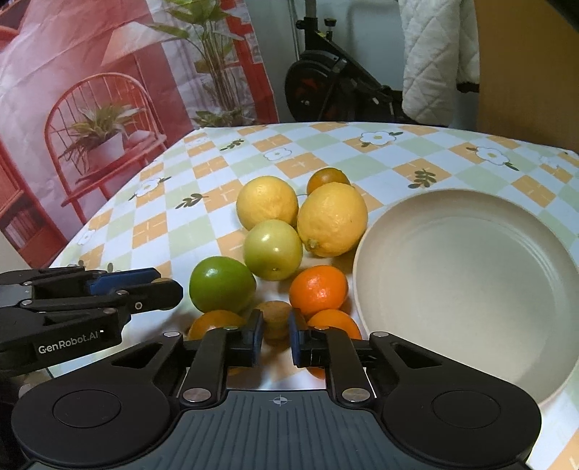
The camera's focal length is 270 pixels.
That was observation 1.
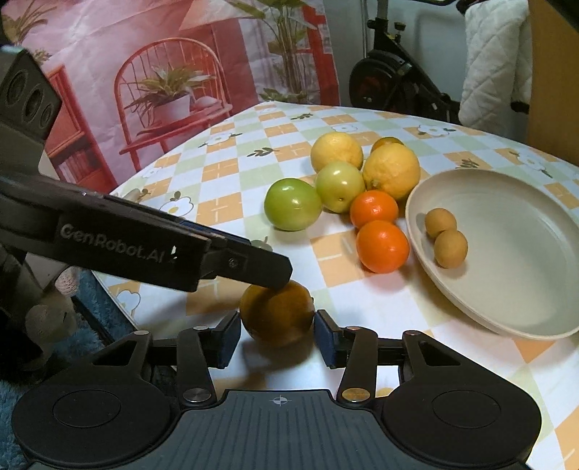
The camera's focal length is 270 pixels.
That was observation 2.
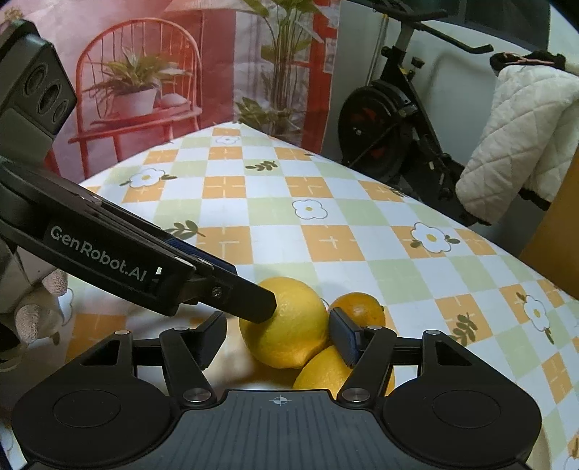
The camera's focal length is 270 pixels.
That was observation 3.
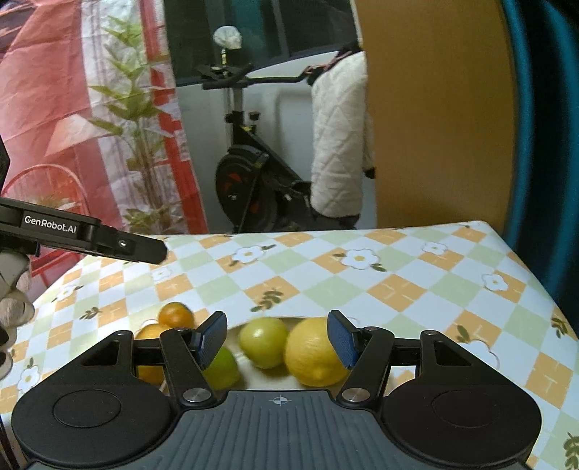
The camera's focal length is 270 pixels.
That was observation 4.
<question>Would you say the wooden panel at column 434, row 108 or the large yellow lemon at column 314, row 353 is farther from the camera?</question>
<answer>the wooden panel</answer>
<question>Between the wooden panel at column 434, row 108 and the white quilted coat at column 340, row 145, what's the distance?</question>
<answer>roughly 12.8 in</answer>
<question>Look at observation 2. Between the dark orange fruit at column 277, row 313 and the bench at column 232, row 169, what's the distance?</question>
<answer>roughly 11.4 in</answer>
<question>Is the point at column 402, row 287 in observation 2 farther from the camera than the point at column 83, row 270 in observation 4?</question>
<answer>no</answer>
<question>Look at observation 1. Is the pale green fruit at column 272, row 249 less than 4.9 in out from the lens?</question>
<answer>no</answer>
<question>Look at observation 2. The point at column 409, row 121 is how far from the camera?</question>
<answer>roughly 16.0 in</answer>
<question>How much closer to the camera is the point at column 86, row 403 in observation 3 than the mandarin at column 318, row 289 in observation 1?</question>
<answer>5.2 in</answer>
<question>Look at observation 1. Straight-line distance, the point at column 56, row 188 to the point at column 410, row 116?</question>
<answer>roughly 47.2 in</answer>
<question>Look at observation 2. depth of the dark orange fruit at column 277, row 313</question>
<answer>roughly 5.3 in</answer>
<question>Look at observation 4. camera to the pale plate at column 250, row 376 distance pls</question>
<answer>roughly 9.2 in</answer>
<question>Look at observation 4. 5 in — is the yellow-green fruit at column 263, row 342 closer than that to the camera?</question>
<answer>no</answer>
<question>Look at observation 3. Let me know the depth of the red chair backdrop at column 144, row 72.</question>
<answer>roughly 24.4 in</answer>
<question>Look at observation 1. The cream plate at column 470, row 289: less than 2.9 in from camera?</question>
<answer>no</answer>
